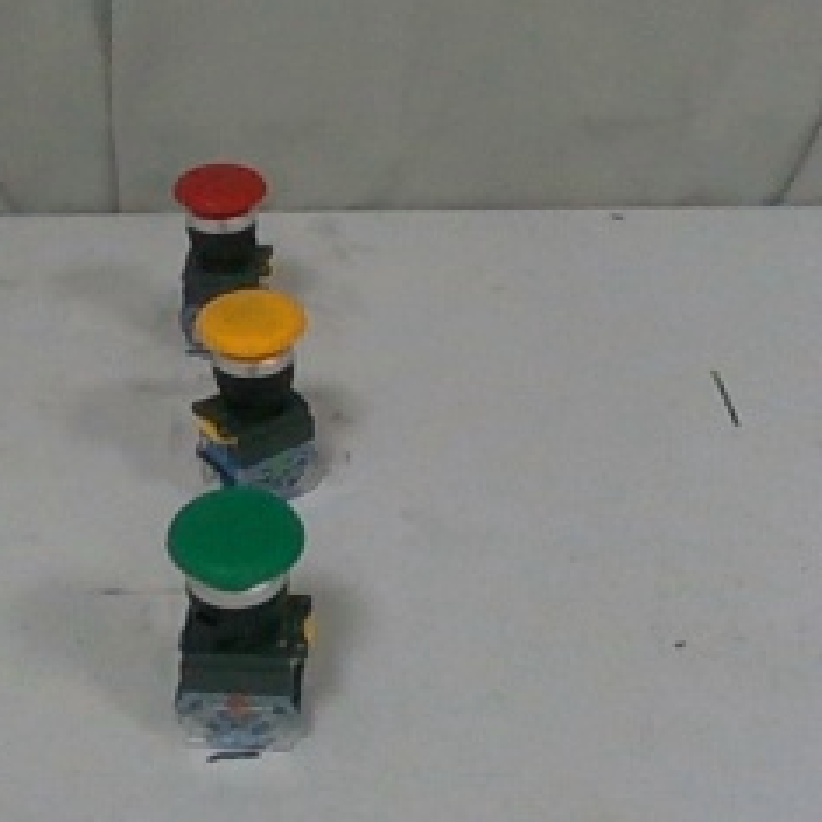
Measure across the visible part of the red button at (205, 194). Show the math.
Actual span ≈ 3.7 cm
Endpoints: (173, 194), (264, 194)
Apparent span = 264 - 173 = 91 px
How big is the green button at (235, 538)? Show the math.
Actual span ≈ 3.7 cm
Endpoints: (171, 560), (297, 518)
Apparent span = √((297 - 171)² + (560 - 518)²) = 133 px
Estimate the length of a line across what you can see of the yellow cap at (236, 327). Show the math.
Actual span ≈ 3.8 cm
Endpoints: (197, 327), (306, 327)
Apparent span = 306 - 197 = 109 px
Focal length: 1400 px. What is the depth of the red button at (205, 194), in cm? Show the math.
Distance = focal length · actual span / apparent span = 1400 · 3.7 / 91 = 56.9 cm
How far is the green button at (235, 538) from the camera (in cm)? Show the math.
Distance = focal length · actual span / apparent span = 1400 · 3.7 / 133 = 38.9 cm
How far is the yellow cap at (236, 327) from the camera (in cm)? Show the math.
Distance = focal length · actual span / apparent span = 1400 · 3.8 / 109 = 48.8 cm
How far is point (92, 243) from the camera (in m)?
0.691
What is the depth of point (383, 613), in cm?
46.6
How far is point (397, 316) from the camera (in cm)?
62.6
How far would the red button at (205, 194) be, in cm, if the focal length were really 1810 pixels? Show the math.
Distance = focal length · actual span / apparent span = 1810 · 3.7 / 91 = 73.6 cm
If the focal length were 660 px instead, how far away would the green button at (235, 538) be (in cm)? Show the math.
Distance = focal length · actual span / apparent span = 660 · 3.7 / 133 = 18.4 cm
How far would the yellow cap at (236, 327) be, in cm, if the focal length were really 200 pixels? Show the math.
Distance = focal length · actual span / apparent span = 200 · 3.8 / 109 = 7.0 cm
